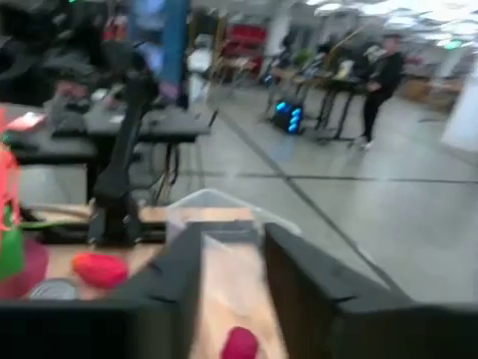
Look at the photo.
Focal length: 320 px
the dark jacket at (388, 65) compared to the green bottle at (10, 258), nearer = green bottle
